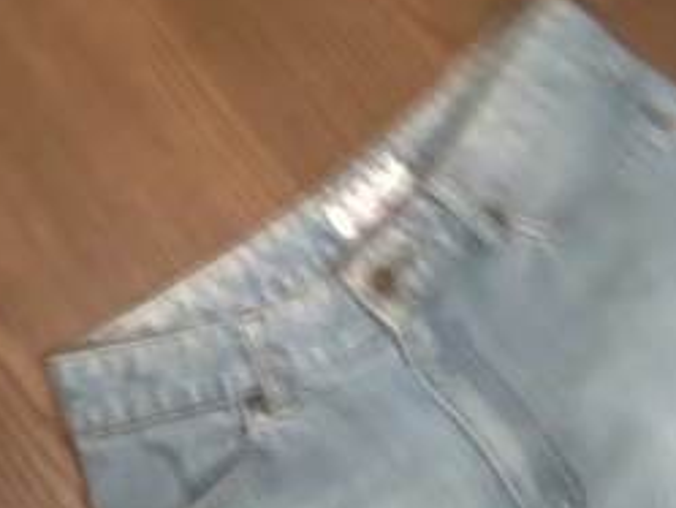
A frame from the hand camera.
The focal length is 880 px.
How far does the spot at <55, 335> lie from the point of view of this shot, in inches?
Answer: 16.3 in
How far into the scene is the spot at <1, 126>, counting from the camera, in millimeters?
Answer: 426 mm
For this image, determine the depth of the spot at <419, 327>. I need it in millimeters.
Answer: 477 mm
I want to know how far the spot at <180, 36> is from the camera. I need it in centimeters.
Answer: 46.5 cm
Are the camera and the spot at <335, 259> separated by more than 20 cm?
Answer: yes
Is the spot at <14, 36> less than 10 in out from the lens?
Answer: no
